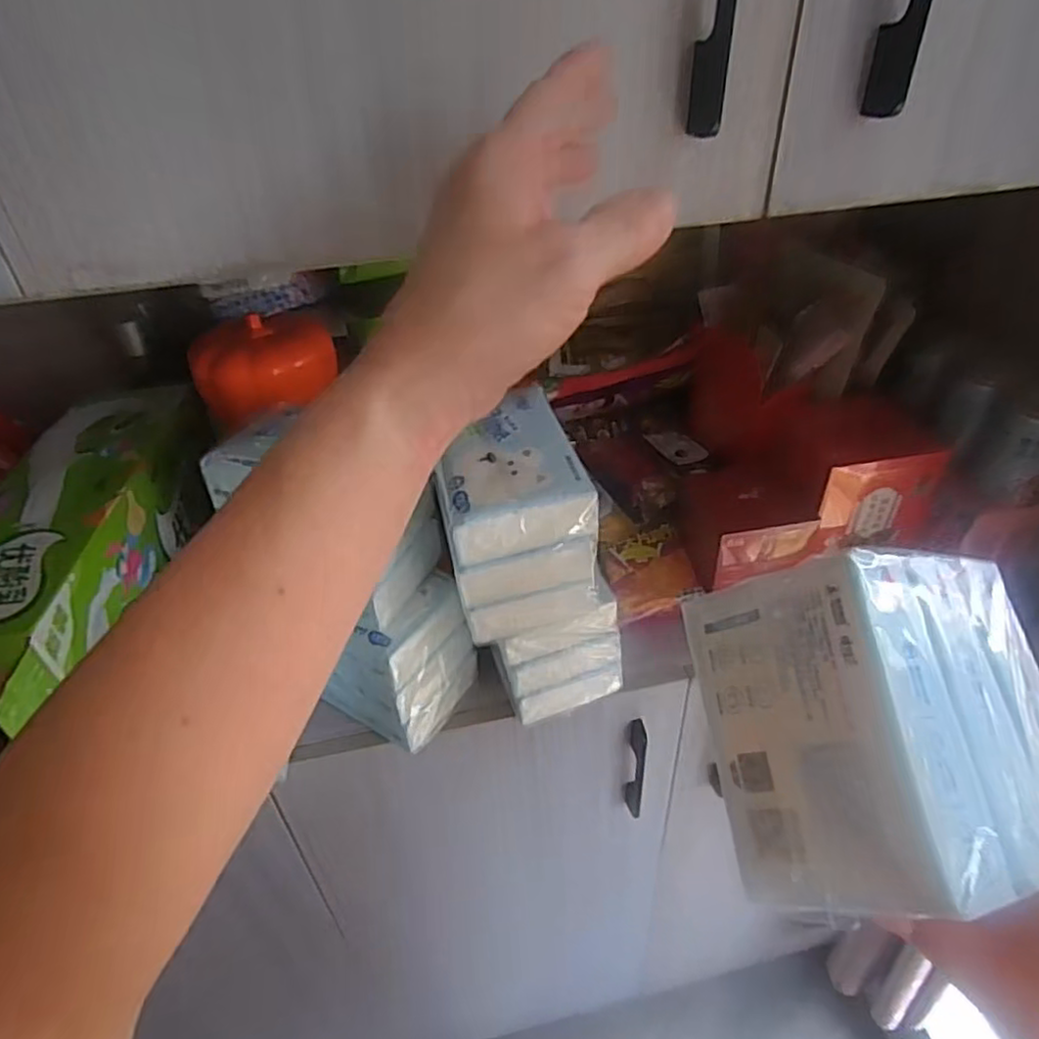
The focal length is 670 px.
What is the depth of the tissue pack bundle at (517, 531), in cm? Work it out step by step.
Opposite edges: (517, 388), (517, 635)
Physical size ≈ 18.5 cm
Apparent size = 635 - 388 = 247 px
Depth = focal length × physical size / apparent size = 670 × 18.5 / 247 = 50.2 cm
